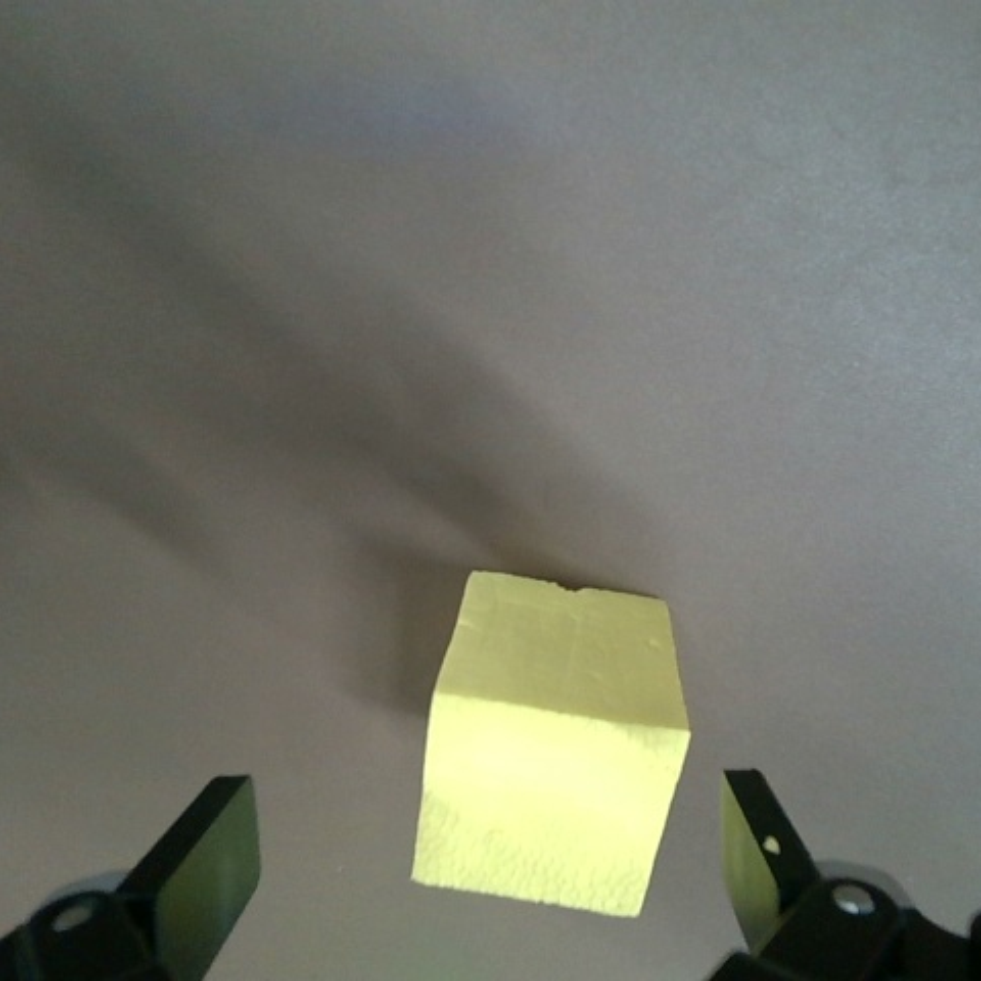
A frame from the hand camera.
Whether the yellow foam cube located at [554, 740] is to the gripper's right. yes
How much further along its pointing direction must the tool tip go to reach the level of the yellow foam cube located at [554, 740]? approximately 1.9 centimeters
